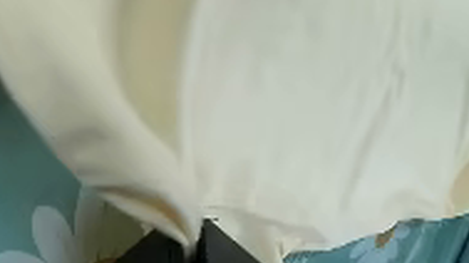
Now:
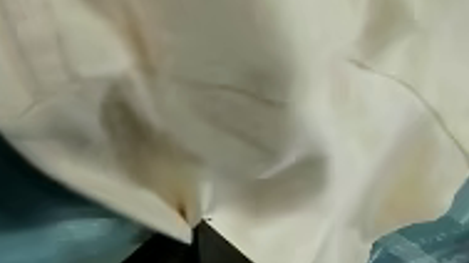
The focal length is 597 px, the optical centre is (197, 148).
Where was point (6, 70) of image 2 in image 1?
out of view
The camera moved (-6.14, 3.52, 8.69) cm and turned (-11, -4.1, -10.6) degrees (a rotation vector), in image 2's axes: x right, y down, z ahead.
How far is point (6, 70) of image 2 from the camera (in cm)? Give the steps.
Same point in image 1: out of view, so can't triangulate
Estimated depth: about 10.9 cm
